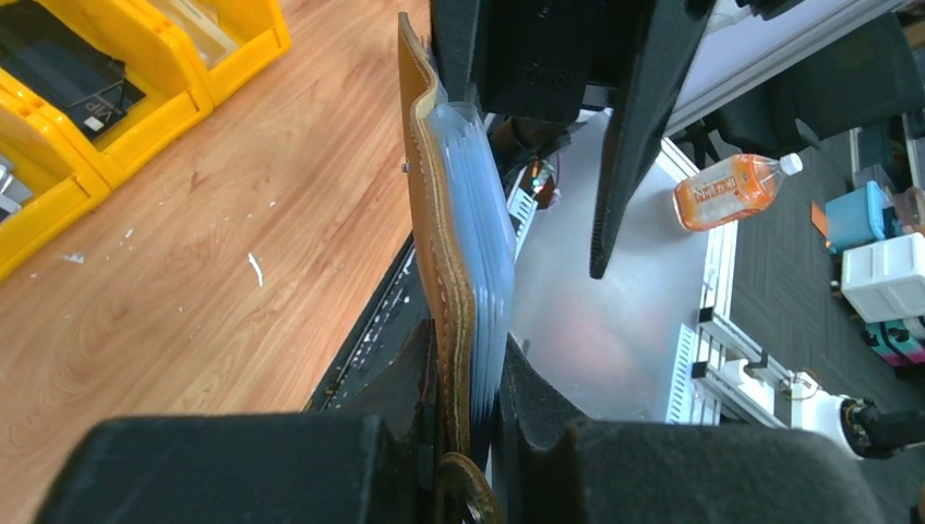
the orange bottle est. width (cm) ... 10.1
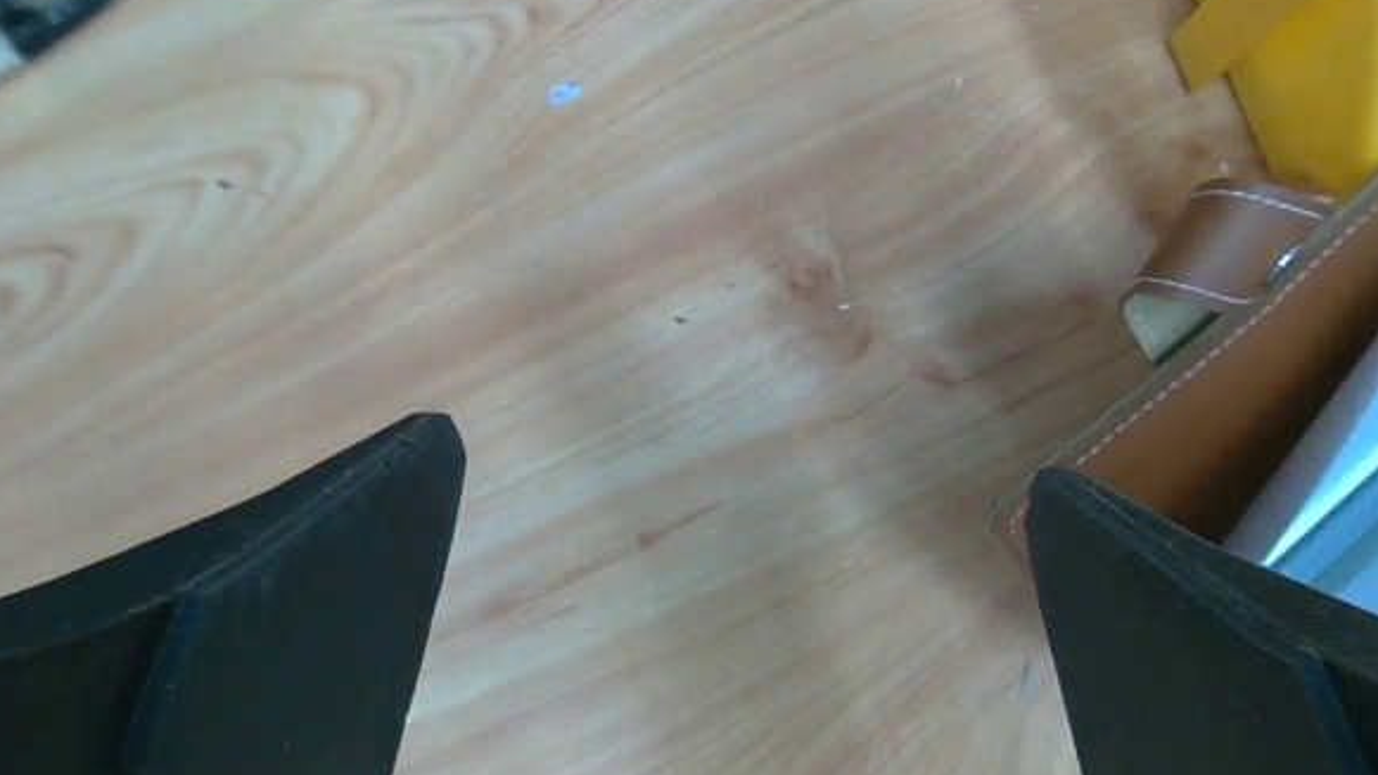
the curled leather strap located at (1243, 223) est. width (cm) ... 1.7
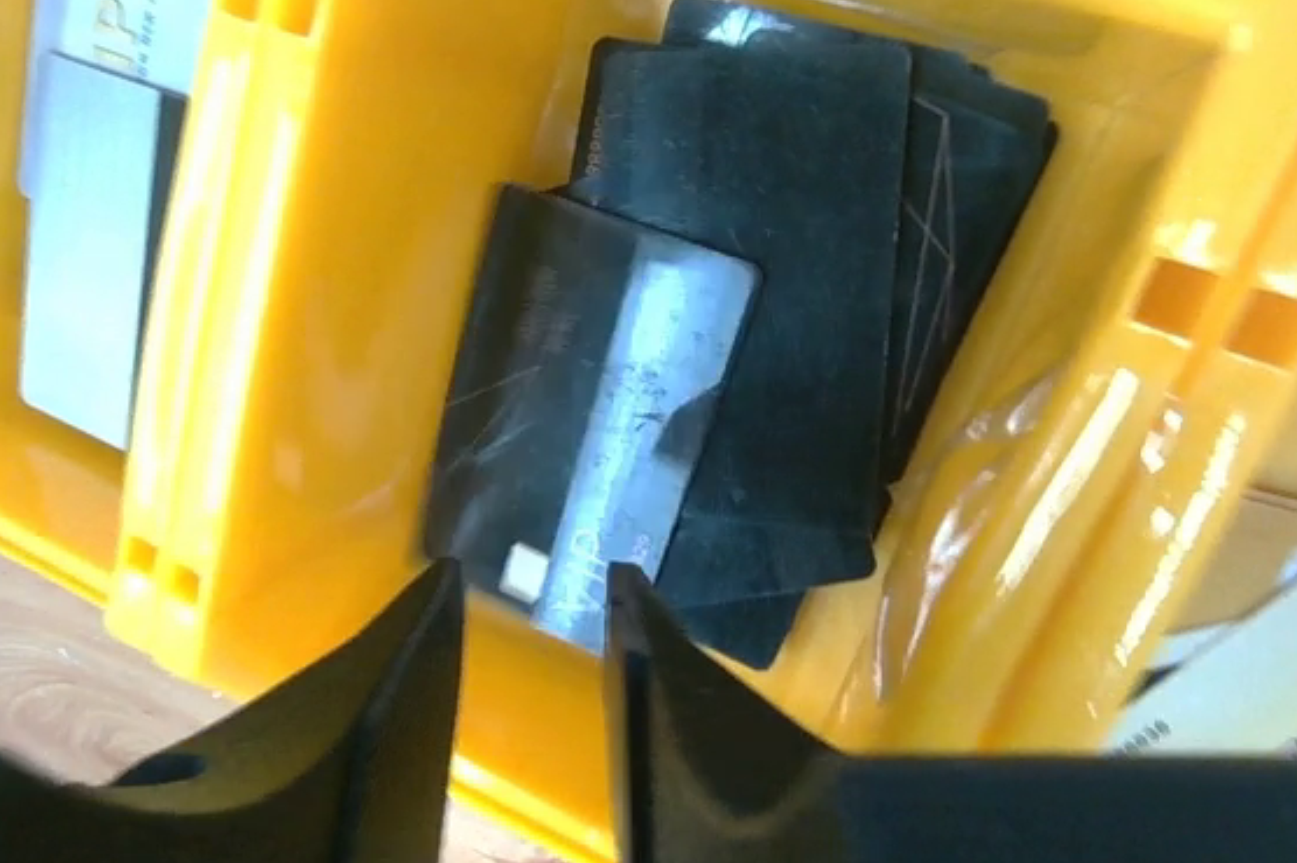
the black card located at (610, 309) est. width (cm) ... 5.2
